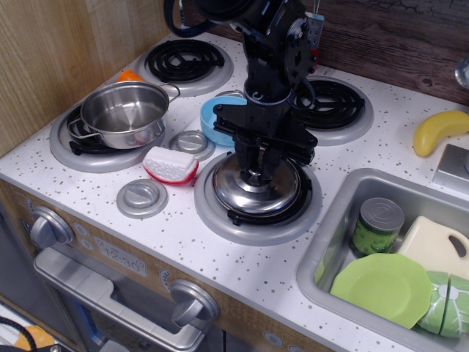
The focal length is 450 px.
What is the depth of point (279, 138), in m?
0.402
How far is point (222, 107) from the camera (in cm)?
42.2
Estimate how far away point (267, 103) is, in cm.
36.4
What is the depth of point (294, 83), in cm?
35.7
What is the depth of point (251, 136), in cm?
42.6
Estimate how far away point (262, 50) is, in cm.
35.0
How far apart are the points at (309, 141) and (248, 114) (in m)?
0.060
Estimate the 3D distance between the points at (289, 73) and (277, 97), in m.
0.031
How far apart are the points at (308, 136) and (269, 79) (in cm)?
7.7
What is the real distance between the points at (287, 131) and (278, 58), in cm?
8.1
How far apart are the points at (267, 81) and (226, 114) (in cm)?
7.3
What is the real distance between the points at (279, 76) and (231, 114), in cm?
8.2
